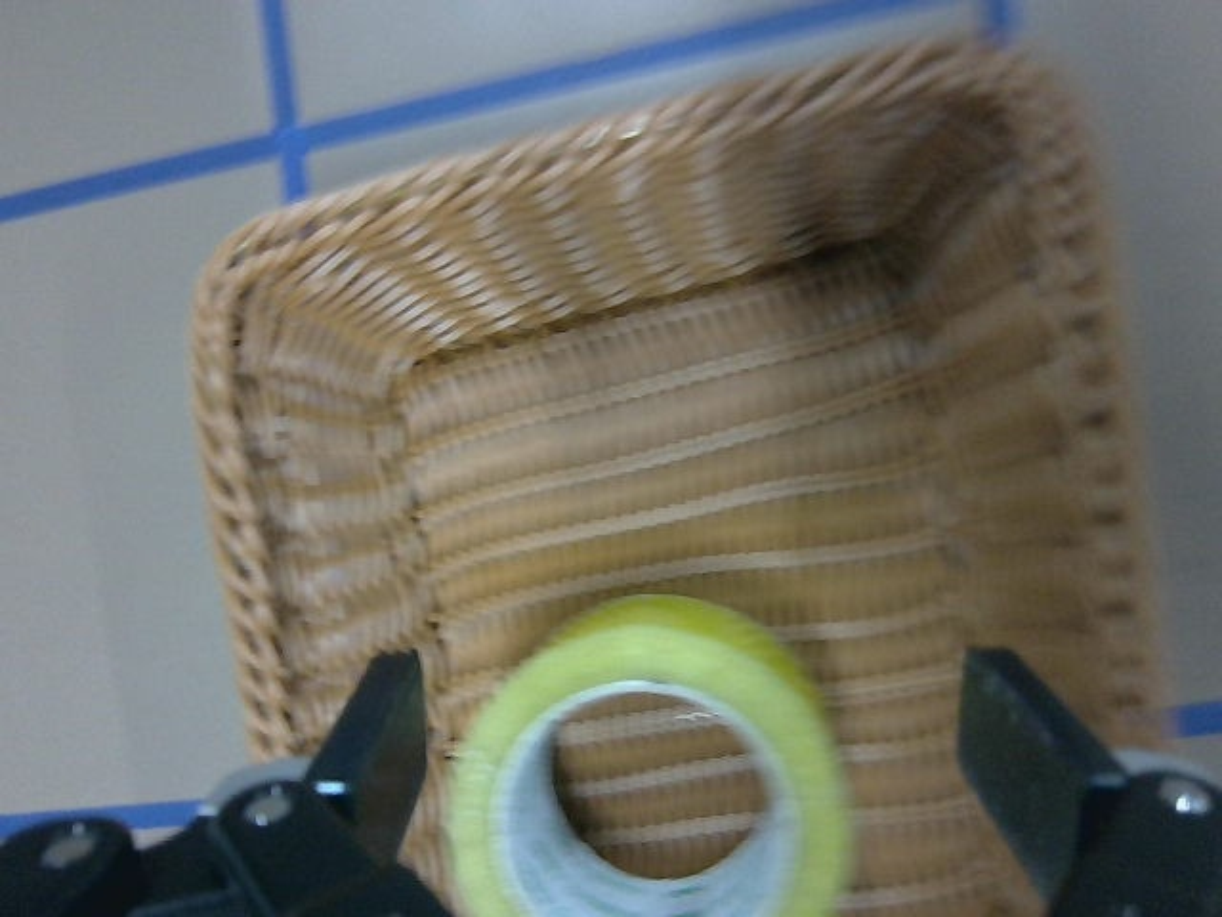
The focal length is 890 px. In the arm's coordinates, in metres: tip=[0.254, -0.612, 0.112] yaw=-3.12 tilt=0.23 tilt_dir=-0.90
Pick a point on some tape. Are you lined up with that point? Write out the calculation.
Tape: at (694, 650)
Spot straight below the gripper: (731, 560)
Gap right in the image ≈ -0.007 m
Gap up in the image ≈ -0.018 m
Image right, in the arm's axes = (cos(yaw), sin(yaw)) = (cos(-3.12), sin(-3.12)) = (-1.000, -0.022)
Image up, in the arm's axes = (-sin(yaw), cos(yaw)) = (0.022, -1.000)
Move = gap right × image right + gap up × image up = -0.007 × (-1.000, -0.022) + (-0.018) × (0.022, -1.000) = (0.007, 0.018) m
New position = tip + move = (0.254, -0.612) + (0.007, 0.018) = (0.261, -0.594) m
Length of the move = √(0.007² + 0.018²) = 0.019 m
Lined up (within 0.02 m)? 0.019 < 0.02, so yes
